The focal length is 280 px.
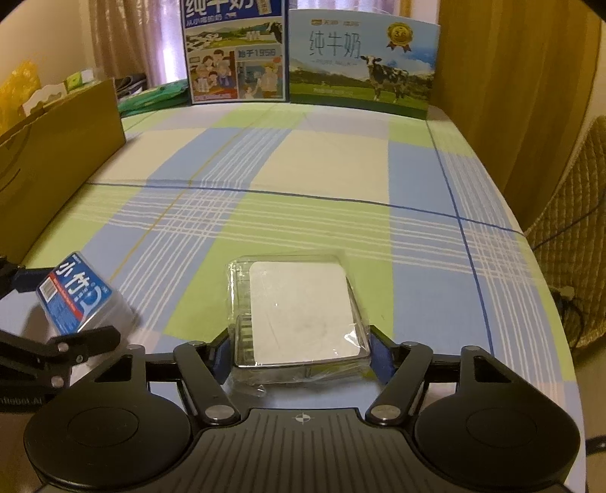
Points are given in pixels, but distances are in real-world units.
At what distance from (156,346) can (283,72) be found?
0.52m

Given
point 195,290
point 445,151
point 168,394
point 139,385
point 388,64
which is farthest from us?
point 388,64

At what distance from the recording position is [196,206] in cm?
26.9

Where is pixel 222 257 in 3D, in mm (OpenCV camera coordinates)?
(-63, -4, 221)

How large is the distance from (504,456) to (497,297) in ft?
0.65

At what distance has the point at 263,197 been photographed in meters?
0.28

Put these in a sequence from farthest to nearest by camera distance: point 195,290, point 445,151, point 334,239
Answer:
point 445,151 → point 334,239 → point 195,290

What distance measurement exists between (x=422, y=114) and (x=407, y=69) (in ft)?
0.31

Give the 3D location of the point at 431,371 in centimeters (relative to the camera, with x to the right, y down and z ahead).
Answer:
(4.3, 3.7, 8.3)

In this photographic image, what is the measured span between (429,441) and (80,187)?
470 millimetres

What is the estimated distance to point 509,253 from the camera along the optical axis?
225 mm

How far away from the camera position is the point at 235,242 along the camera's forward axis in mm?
233

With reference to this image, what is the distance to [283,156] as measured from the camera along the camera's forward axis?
33.8 cm

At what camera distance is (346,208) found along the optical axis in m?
0.27

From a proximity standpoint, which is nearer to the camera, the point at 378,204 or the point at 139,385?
the point at 139,385

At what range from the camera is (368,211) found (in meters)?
0.26

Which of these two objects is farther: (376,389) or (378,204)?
(378,204)

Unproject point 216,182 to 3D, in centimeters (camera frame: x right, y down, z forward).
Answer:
(-9.7, -9.0, 30.1)

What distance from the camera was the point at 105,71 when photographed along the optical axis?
1239 mm

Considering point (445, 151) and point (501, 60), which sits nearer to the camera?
point (445, 151)

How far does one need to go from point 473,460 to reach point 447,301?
6.71 inches

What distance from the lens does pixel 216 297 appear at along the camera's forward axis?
193 millimetres

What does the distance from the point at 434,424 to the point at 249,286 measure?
10.0 centimetres
